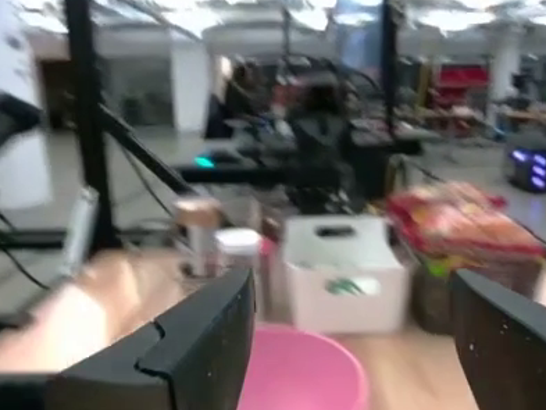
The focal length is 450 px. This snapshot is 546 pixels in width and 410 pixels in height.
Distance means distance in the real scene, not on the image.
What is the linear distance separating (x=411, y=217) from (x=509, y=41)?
5054 mm

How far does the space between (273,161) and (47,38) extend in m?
5.150

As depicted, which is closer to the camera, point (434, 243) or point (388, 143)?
point (434, 243)

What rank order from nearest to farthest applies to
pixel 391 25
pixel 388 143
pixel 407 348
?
pixel 407 348 → pixel 388 143 → pixel 391 25

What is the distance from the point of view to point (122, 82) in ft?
16.070

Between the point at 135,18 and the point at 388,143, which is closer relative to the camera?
the point at 388,143

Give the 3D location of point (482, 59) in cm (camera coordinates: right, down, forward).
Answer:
(227.3, -157.9, 471.8)

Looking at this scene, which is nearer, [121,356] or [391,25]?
[121,356]

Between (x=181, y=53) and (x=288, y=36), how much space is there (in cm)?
112.7

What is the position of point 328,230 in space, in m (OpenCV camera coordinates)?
(0.083, 0.037, 0.659)

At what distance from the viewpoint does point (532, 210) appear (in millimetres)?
3953

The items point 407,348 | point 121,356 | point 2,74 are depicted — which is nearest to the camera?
point 121,356

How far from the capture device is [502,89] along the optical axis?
15.700 ft

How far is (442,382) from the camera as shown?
1.325 ft

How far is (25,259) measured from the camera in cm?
79.9

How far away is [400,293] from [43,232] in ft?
2.180

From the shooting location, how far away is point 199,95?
492.4cm

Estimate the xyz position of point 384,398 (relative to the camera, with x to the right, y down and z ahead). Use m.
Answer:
(0.099, 0.171, 0.390)

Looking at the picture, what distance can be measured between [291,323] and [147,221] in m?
0.495

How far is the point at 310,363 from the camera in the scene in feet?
1.182

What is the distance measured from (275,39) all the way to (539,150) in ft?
9.686

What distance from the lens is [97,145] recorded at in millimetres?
756

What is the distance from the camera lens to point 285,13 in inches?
182.38
